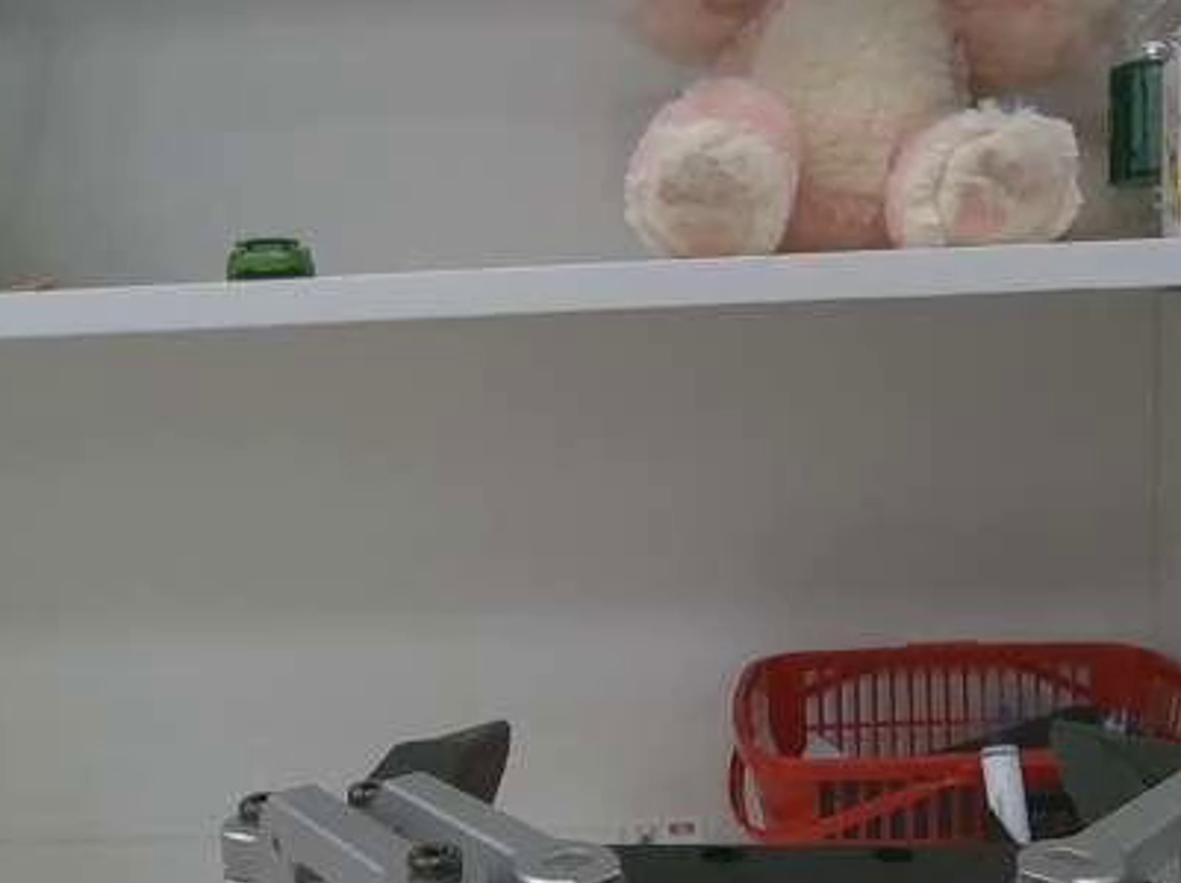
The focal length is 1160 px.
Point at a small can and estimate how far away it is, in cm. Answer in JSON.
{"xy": [263, 257], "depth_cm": 54.7}
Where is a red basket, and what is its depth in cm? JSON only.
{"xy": [890, 710], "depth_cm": 71.2}
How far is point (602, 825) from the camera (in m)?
0.743
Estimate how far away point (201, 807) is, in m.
0.753
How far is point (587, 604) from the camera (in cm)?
72.3
